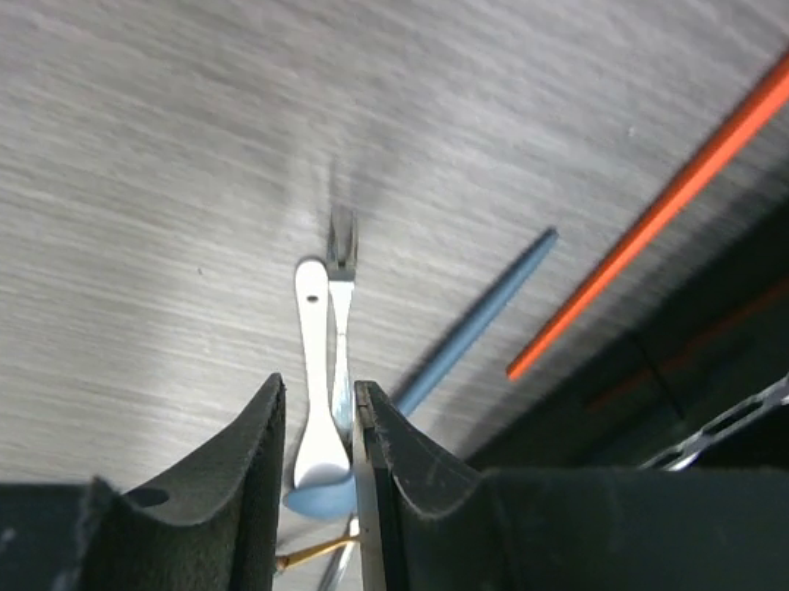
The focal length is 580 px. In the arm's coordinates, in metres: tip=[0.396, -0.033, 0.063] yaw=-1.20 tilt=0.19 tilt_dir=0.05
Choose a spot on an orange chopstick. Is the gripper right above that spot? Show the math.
Orange chopstick: pixel (779, 85)
Spot straight below the gripper: (315, 272)
Error right in the picture ≈ 0.121 m
Error up in the picture ≈ 0.062 m
Picture right, in the arm's axes = (cos(yaw), sin(yaw)) = (cos(-1.20), sin(-1.20)) = (0.362, -0.932)
Picture up, in the arm's axes = (-sin(yaw), cos(yaw)) = (0.932, 0.362)
Move = error right × picture right + error up × picture up = 0.121 × (0.362, -0.932) + 0.062 × (0.932, 0.362) = (0.102, -0.090) m
Goal = tip + move = (0.396, -0.033) + (0.102, -0.090) = (0.498, -0.123) m
Length of the move = √(0.102² + (-0.090)²) = 0.136 m
Lined up (within 0.02 m)? 0.136 ≥ 0.02, so no
